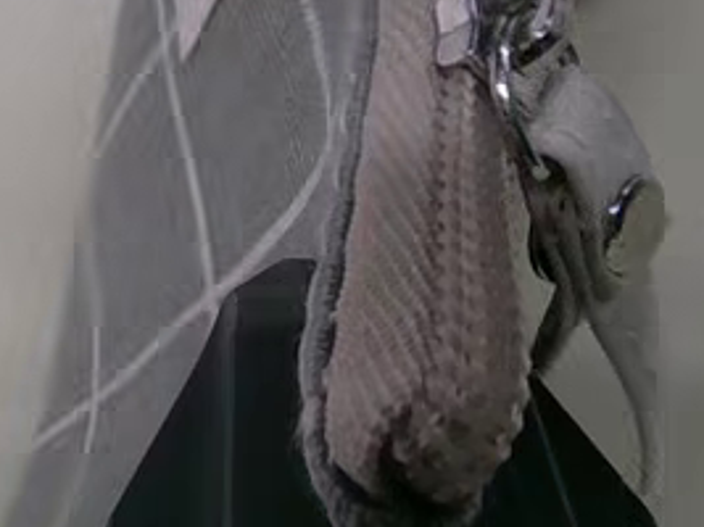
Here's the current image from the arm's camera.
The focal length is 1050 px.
Prompt: If I'm looking through this camera, how far away is the spot at (x=610, y=288) in cm? Roughly is fine. Leave out the unit.
Response: 8

Prompt: When you look at this photo, can you tell me which of the two, the spot at (x=412, y=267) or the spot at (x=336, y=43), is positioned farther away from the camera that took it?
Response: spot at (x=336, y=43)

Prompt: At what distance from the camera does the spot at (x=581, y=478) appear in cm? Roughly is fine. Leave out the unit.
Response: 7

Prompt: How much distance separates the camera from the spot at (x=381, y=154) in cm? Roughly is fine. Leave out the unit.
Response: 7

Prompt: distance from the spot at (x=581, y=478) to the spot at (x=257, y=415) in cm? Roughly is fine. Leave out the unit.
Response: 2

Prompt: Looking at this photo, what's the depth of the spot at (x=257, y=415) in cm? Roughly is fine. Leave out the unit.
Response: 7

Prompt: How far is it from the spot at (x=610, y=288) over to the spot at (x=336, y=43) in cm? Roughly is fine. Leave out the unit.
Response: 4

Prompt: From this vantage point, how far off is the spot at (x=431, y=67) in cm? Roughly is fine. Leave out the unit.
Response: 7

